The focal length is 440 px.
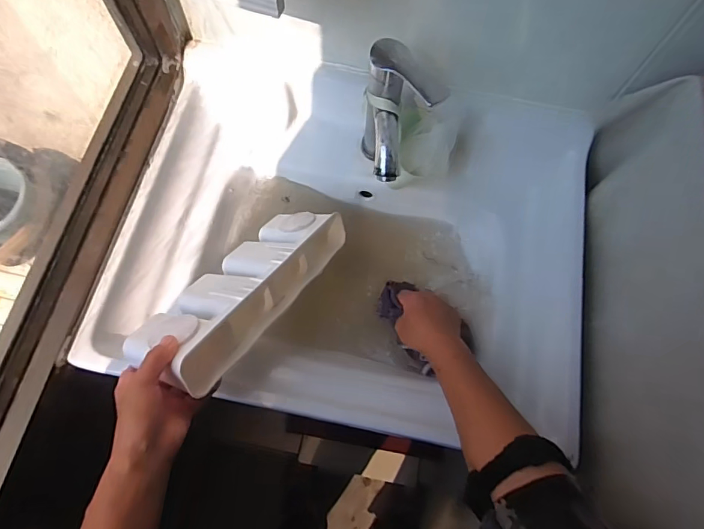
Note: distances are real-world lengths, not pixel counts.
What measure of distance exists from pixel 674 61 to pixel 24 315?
0.83 metres

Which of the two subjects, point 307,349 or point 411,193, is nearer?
point 307,349

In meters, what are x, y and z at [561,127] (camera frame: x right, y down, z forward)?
(0.312, -0.204, 0.656)

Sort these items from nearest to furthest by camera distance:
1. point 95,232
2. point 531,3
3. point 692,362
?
1. point 692,362
2. point 531,3
3. point 95,232

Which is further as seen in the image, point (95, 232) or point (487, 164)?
point (487, 164)

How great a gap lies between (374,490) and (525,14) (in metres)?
1.21

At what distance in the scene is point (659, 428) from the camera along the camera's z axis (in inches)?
17.05

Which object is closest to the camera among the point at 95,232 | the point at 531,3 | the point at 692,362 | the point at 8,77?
the point at 692,362

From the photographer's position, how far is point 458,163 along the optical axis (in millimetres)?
677

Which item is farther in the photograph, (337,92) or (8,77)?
(8,77)

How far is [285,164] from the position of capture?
68.6cm

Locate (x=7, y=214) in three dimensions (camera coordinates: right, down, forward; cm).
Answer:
(-80.4, -11.6, 102.8)

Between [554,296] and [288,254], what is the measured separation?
353 millimetres

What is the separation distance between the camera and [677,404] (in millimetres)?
420

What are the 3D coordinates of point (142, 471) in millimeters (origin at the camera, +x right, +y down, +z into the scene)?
(-177, 175, 372)

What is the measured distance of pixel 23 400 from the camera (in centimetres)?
49.0

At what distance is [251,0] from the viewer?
0.40 metres

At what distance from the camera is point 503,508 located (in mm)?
335

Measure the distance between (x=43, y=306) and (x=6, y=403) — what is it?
0.358 feet

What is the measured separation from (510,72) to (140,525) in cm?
65.5

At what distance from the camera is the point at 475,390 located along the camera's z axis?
1.447 ft

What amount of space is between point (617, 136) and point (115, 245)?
69.0 centimetres

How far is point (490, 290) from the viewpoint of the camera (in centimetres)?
62.4
